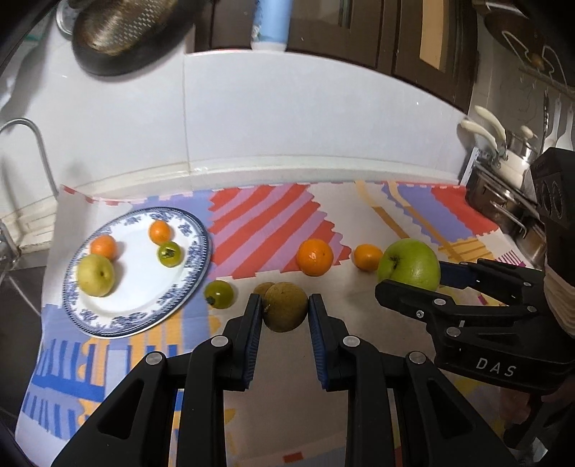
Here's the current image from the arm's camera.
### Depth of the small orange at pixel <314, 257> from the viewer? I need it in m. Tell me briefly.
The small orange at pixel <314, 257> sits 0.230m from the camera.

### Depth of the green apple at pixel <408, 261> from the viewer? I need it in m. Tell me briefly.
The green apple at pixel <408, 261> sits 0.133m from the camera.

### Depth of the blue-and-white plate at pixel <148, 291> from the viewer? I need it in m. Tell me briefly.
The blue-and-white plate at pixel <148, 291> sits 0.206m from the camera.

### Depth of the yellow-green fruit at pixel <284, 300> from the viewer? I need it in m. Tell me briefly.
The yellow-green fruit at pixel <284, 300> sits 0.112m from the camera.

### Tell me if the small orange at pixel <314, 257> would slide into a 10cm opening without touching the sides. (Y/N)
Y

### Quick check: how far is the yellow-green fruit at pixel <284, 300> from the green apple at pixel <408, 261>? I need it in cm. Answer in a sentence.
A straight line from the yellow-green fruit at pixel <284, 300> to the green apple at pixel <408, 261> would be 8.8cm long.

